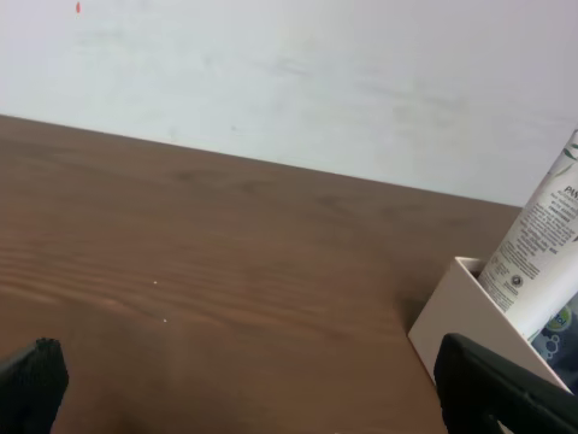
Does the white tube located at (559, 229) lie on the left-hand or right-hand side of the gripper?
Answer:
right
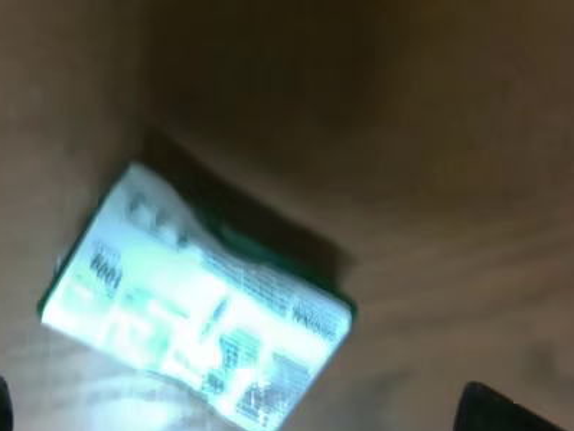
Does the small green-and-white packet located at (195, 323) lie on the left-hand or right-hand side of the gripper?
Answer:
left
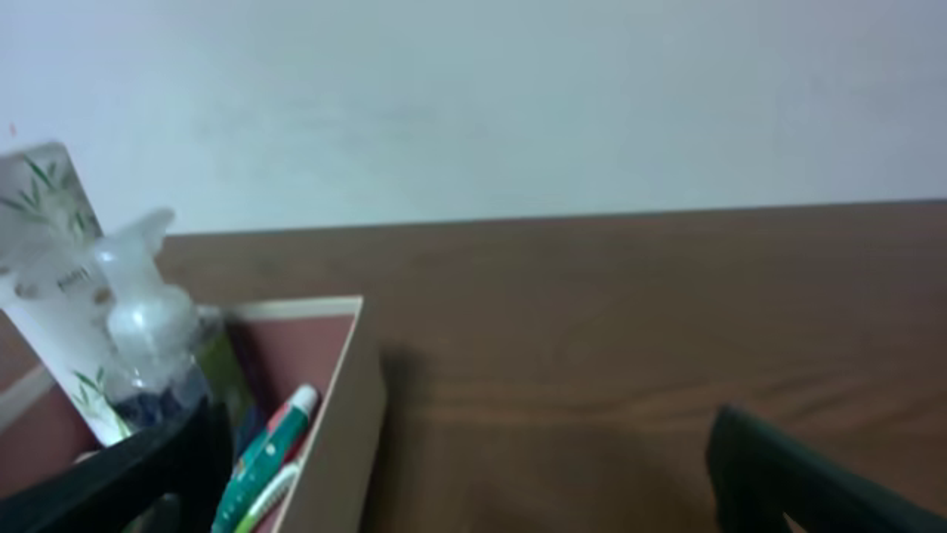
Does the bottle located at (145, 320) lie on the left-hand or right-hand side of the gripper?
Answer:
left
